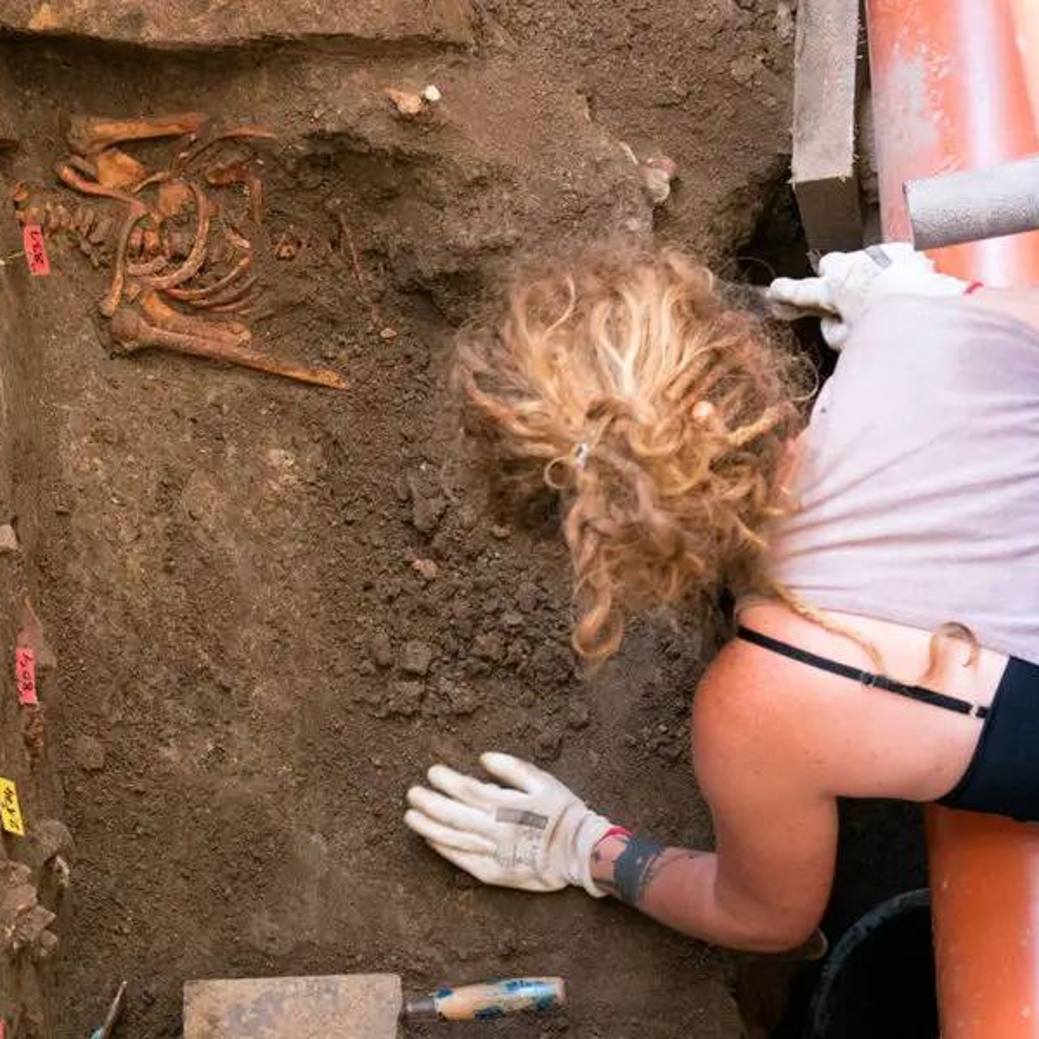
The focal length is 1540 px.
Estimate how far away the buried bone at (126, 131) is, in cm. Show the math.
Endpoints: (66, 133), (201, 129)
Actual size: about 30.2 cm
Size in pixels = sqrt((201 - 66)^2 + (133 - 129)^2) = 135 px
Distance from the camera = focal length * actual size / size in pixels = 1540 * 30.2 / 135 = 344.5 cm
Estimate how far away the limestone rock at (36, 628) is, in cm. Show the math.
Endpoints: (21, 597), (50, 670)
Actual size: about 15.7 cm
Size in pixels = sqrt((50 - 21)^2 + (670 - 597)^2) = 79 px
Distance from the camera = focal length * actual size / size in pixels = 1540 * 15.7 / 79 = 306.1 cm
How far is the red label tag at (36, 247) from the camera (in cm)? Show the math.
Endpoints: (30, 223), (40, 276)
Actual size: about 11.7 cm
Size in pixels = sqrt((40 - 30)^2 + (276 - 223)^2) = 54 px
Distance from the camera = focal length * actual size / size in pixels = 1540 * 11.7 / 54 = 333.7 cm
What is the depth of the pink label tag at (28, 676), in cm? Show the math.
Endpoints: (23, 645), (28, 706)
Actual size: about 11.8 cm
Size in pixels = sqrt((28 - 23)^2 + (706 - 645)^2) = 61 px
Distance from the camera = focal length * actual size / size in pixels = 1540 * 11.8 / 61 = 297.9 cm
